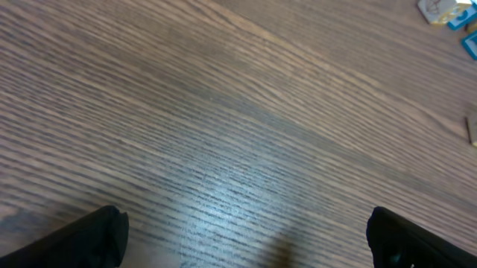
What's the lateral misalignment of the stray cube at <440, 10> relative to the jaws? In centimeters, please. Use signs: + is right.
22.0
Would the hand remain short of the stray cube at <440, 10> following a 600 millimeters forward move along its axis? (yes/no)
No.
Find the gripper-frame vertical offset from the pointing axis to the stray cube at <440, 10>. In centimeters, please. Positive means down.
-7.8
